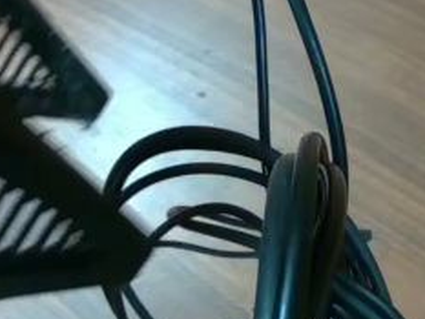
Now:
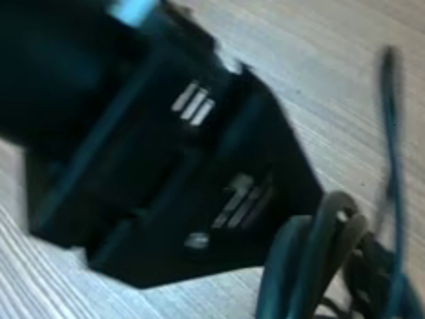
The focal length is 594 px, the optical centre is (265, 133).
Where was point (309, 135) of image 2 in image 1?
[221, 99]
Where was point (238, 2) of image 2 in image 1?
out of view
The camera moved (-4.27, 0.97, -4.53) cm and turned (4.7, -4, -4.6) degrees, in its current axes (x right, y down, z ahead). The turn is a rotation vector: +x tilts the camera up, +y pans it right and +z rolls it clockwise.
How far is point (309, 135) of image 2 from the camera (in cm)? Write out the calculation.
Same point in image 1: (221, 99)
Lens distortion: small
Without the rotation = (221, 99) rotated by (-4.7, 4, 4.6) degrees = (263, 146)
Parallax in x = 263 − 309 = -46 px
Pixels from centre = 263 − 265 = -2 px
Depth = (focal length × move right − pixels from centre × move ahead) / parallax = (594 × (-4.27) − (-2) × (-4.53)) / (-46) = (-2536.38 − 9.06) / (-46) = -2545.44 / (-46) = 55.3 cm
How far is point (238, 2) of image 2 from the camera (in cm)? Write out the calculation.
Same point in image 1: out of view, so can't triangulate
Depth ≈ 66.0 cm
